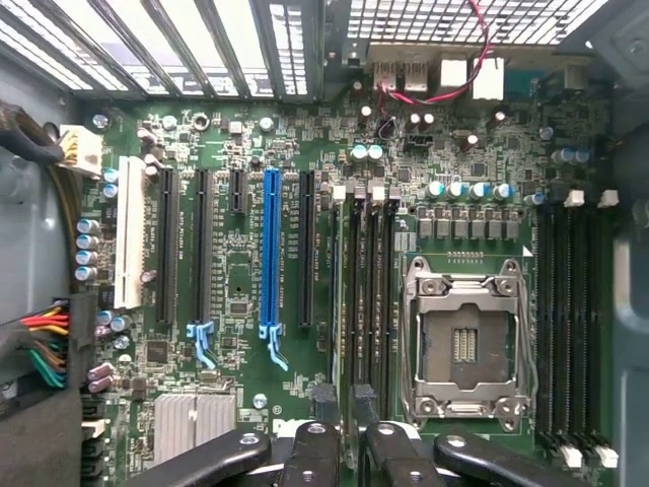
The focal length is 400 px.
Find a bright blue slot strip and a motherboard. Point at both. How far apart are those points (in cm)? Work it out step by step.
Bright blue slot strip: pixel (271, 225), depth: about 23.3 cm
Motherboard: pixel (276, 253), depth: about 23.2 cm
Difference in the image plane: about 1.6 cm
Depth difference = 23.3 - 23.2 = 0.1 cm
Straight-line distance = sqrt(difference in the image plane^2 + depth difference^2) = sqrt(1.6^2 + 0.1^2) = 1.6 cm
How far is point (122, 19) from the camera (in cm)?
16.1
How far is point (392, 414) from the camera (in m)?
0.236
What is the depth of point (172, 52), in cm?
18.7
